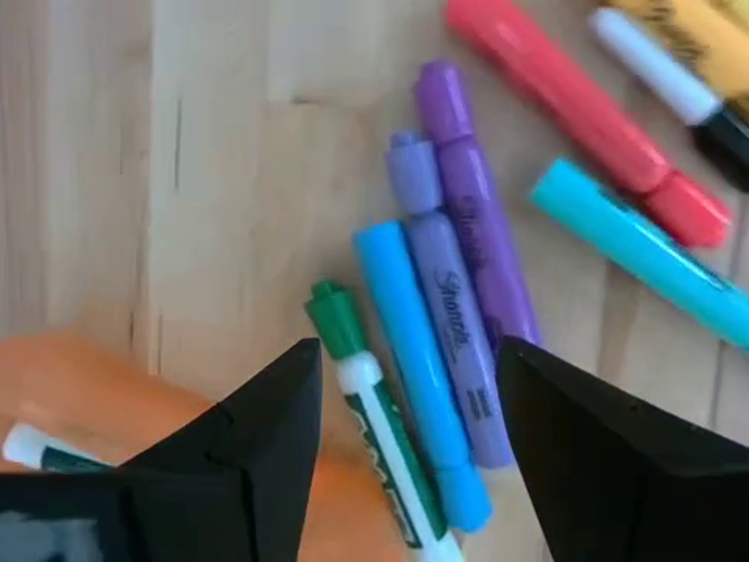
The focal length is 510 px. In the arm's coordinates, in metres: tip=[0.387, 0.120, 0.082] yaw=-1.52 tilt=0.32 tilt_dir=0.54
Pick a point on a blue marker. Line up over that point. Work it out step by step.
Blue marker: at (411, 375)
Going straight down, the gripper lands at: (431, 315)
Error right in the picture ≈ -0.007 m
Error up in the picture ≈ -0.022 m
Picture right, in the arm's axes = (cos(yaw), sin(yaw)) = (cos(-1.52), sin(-1.52)) = (0.051, -0.999)
Picture up, in the arm's axes = (-sin(yaw), cos(yaw)) = (0.999, 0.051)
Move = error right × picture right + error up × picture up = -0.007 × (0.051, -0.999) + (-0.022) × (0.999, 0.051) = (-0.022, 0.006) m
Target = tip + move = (0.387, 0.120) + (-0.022, 0.006) = (0.365, 0.126) m
Distance to move = √((-0.022)² + 0.006²) = 0.023 m
Lined up before the move (within 0.02 m)? 0.023 ≥ 0.02, so no
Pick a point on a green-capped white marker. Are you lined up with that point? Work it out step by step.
Green-capped white marker: at (372, 397)
Going straight down, the gripper lands at: (431, 315)
Error right in the picture ≈ -0.022 m
Error up in the picture ≈ -0.031 m
Picture right, in the arm's axes = (cos(yaw), sin(yaw)) = (cos(-1.52), sin(-1.52)) = (0.051, -0.999)
Picture up, in the arm's axes = (-sin(yaw), cos(yaw)) = (0.999, 0.051)
Move = error right × picture right + error up × picture up = -0.022 × (0.051, -0.999) + (-0.031) × (0.999, 0.051) = (-0.032, 0.020) m
Target = tip + move = (0.387, 0.120) + (-0.032, 0.020) = (0.355, 0.140) m
Distance to move = √((-0.032)² + 0.020²) = 0.038 m
Lined up (within 0.02 m)? 0.038 ≥ 0.02, so no
